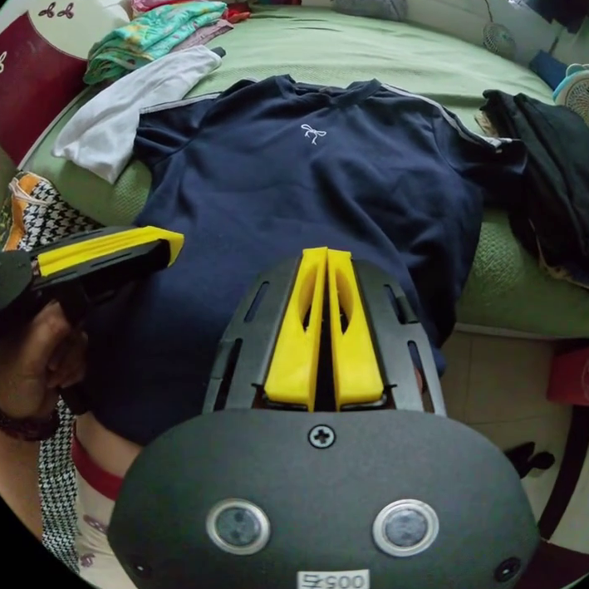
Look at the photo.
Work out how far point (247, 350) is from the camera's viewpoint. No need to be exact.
8 centimetres

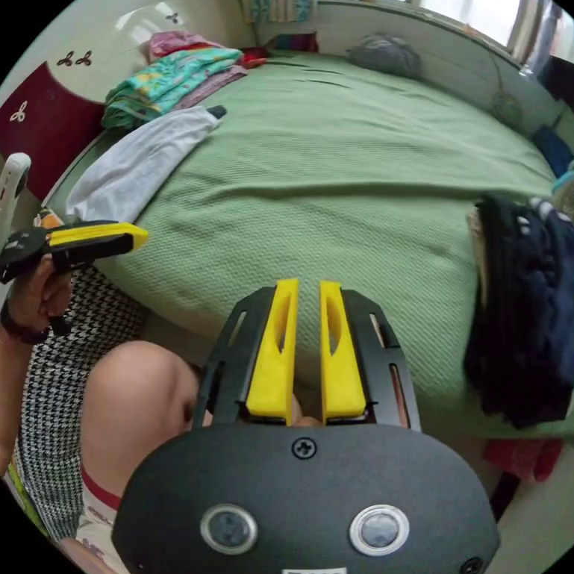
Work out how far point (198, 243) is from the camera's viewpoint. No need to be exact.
33 centimetres

